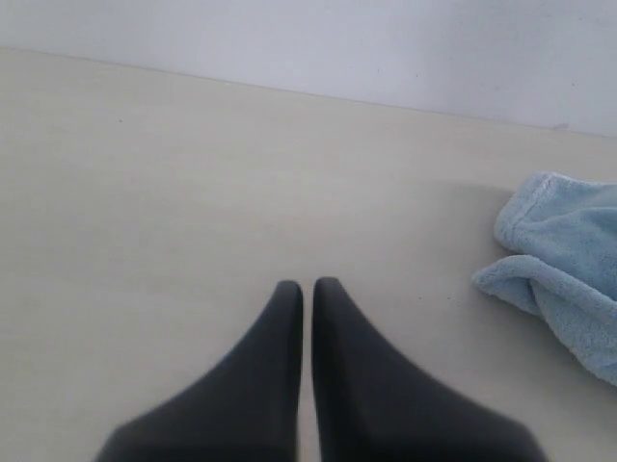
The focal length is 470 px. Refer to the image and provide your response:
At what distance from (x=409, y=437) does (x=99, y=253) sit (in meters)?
0.357

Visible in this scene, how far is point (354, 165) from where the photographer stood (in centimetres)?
52.4

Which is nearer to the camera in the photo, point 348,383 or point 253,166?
point 348,383

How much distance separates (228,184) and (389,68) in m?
0.298

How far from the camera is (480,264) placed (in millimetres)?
413

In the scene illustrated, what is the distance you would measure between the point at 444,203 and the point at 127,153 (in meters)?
0.327

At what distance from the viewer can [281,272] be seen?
1.230ft

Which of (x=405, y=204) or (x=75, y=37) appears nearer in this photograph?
(x=405, y=204)

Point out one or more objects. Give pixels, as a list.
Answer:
- towel (559, 270)

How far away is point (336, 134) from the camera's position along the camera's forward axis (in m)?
0.581

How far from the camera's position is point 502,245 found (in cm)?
43.4

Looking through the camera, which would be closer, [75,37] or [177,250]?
[177,250]

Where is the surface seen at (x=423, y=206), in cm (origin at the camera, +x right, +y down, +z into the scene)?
(11.8, -0.3, 47.6)

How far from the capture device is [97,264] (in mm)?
357

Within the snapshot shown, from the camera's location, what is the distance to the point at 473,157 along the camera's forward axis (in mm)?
575

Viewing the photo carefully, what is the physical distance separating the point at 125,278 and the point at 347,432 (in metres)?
0.325

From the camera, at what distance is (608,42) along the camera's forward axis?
0.583 meters

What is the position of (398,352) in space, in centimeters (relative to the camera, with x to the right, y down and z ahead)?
(1.5, 2.4, 8.0)
